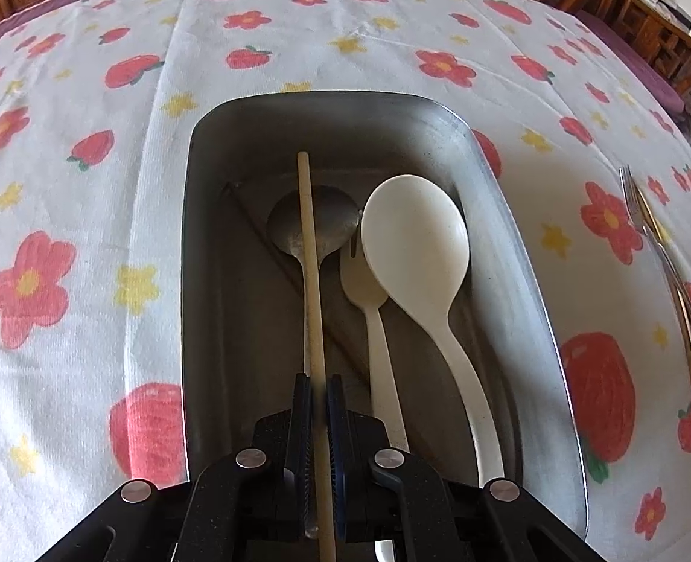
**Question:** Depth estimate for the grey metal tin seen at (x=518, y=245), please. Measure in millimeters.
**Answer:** approximately 130 mm

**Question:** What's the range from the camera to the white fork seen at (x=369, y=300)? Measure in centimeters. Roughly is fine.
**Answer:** approximately 16 cm

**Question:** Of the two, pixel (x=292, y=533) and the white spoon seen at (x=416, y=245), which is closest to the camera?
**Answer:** pixel (x=292, y=533)

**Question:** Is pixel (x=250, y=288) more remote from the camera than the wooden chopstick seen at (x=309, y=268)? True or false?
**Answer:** true

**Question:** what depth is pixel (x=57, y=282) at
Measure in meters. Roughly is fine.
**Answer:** approximately 0.15 m

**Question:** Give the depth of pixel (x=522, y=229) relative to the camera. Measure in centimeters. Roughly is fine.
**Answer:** approximately 20 cm

